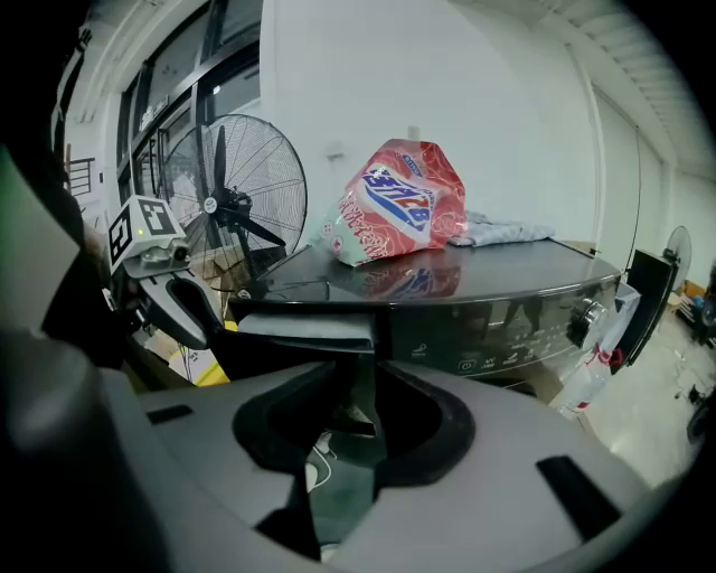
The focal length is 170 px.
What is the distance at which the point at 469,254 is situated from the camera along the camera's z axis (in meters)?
0.219

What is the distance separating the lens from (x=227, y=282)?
0.978m

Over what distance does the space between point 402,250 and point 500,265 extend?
0.133m

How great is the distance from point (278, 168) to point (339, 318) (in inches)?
27.68

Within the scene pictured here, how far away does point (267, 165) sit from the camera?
1.840 ft

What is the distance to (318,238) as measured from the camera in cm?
26.4

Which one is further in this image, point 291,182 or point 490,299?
point 291,182

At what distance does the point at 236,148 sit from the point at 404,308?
87.5 centimetres

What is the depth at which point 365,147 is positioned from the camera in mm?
702

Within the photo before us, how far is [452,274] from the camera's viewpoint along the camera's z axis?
171 mm

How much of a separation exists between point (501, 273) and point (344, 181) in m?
0.836

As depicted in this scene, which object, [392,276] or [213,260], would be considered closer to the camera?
[392,276]

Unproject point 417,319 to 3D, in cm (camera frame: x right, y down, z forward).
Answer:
(5.3, 3.3, 14.0)

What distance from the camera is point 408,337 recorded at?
148mm

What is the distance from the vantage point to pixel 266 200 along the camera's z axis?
0.627 metres

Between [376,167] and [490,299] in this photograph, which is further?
[376,167]

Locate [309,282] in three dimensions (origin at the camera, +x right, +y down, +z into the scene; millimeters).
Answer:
(-61, 1, 213)
